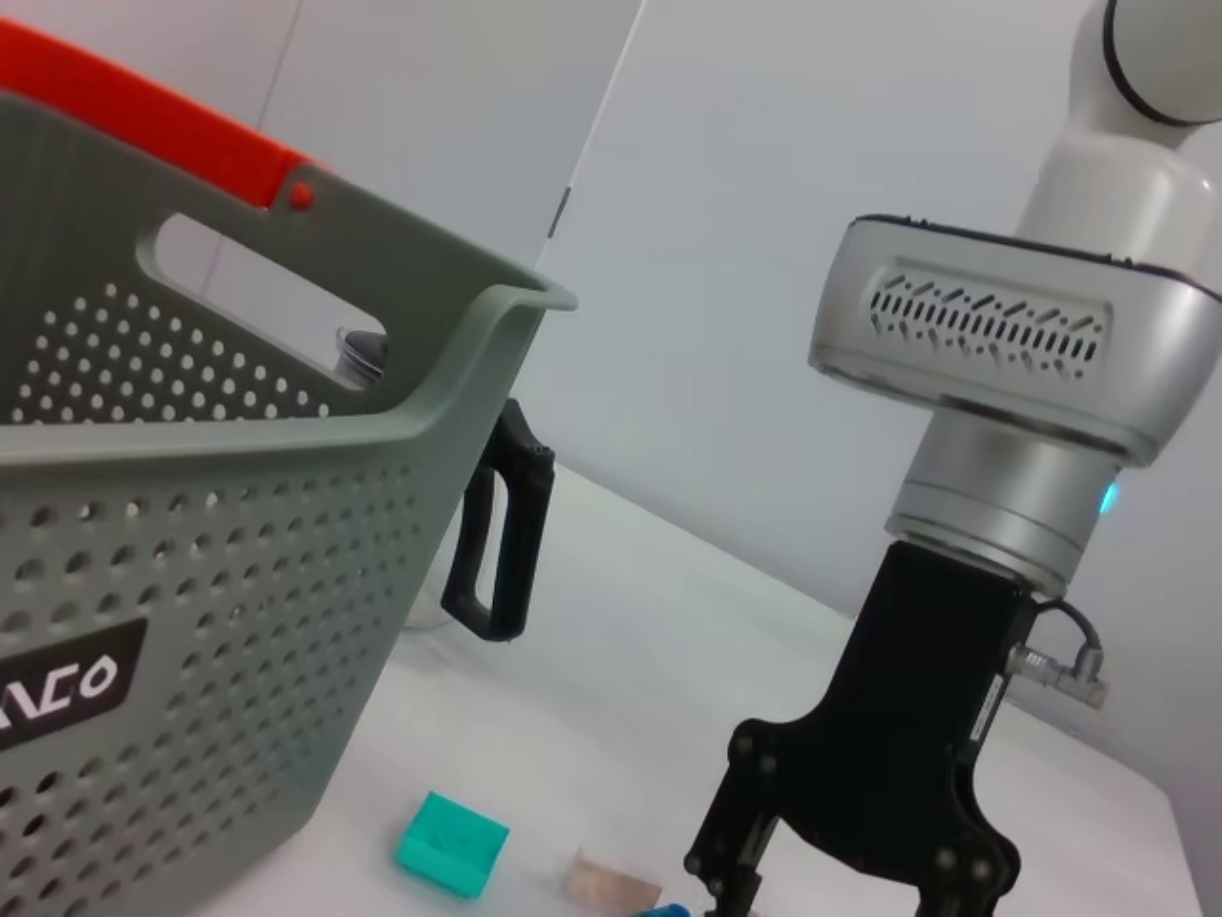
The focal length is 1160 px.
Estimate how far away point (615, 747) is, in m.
0.529
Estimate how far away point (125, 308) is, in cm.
42.7
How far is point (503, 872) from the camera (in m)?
0.407
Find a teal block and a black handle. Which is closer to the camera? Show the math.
Teal block: at (451, 845), depth ≈ 39.3 cm
Black handle: at (516, 457), depth ≈ 50.7 cm
Comparison: 39.3 < 50.7
Closer to the camera: teal block
